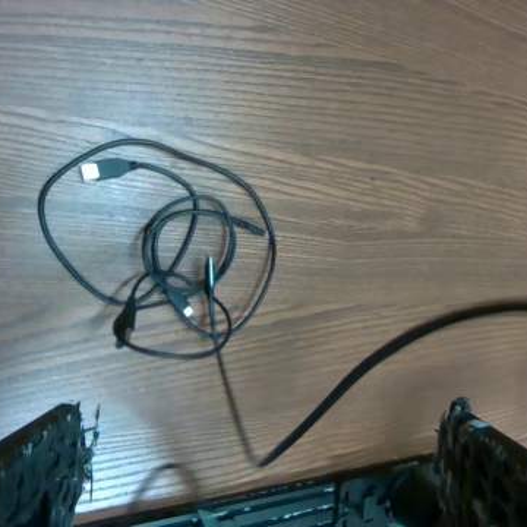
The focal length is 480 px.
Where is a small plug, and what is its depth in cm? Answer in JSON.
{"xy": [107, 169], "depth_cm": 41.8}
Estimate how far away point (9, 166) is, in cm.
38.5
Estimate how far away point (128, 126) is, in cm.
42.4
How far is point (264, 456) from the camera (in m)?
0.524
